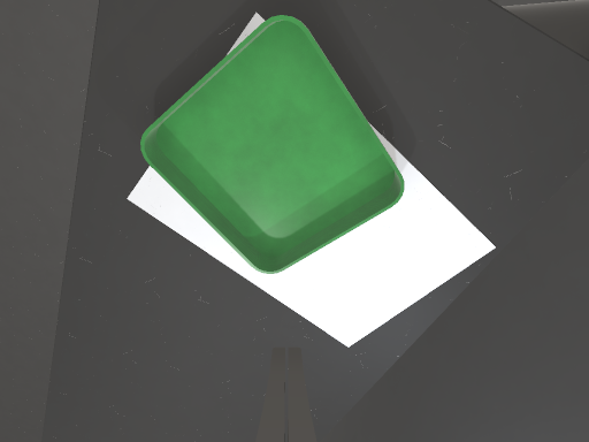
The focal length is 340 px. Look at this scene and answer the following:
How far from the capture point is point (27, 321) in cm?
164.5

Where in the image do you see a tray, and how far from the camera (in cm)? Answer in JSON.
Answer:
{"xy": [274, 150], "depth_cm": 43.6}

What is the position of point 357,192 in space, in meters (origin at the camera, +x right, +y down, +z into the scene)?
(0.085, -0.038, 0.462)

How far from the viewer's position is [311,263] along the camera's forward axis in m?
0.528

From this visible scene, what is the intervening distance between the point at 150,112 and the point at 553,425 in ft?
2.308

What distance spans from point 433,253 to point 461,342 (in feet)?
1.045

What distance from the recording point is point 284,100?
40.5 centimetres

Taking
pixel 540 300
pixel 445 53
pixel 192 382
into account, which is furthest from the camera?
pixel 192 382

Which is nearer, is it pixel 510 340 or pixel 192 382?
pixel 510 340

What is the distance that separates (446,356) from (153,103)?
736 mm

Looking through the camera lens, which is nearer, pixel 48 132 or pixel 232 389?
pixel 232 389

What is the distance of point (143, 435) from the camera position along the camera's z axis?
0.804 m

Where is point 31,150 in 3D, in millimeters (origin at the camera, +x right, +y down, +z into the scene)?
(-926, -249, 1199)

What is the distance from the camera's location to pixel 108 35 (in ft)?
1.251

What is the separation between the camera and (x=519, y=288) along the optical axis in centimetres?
63.2

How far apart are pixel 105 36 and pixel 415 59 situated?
1.145 ft

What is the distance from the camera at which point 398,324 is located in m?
0.588

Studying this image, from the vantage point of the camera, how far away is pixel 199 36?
378 mm
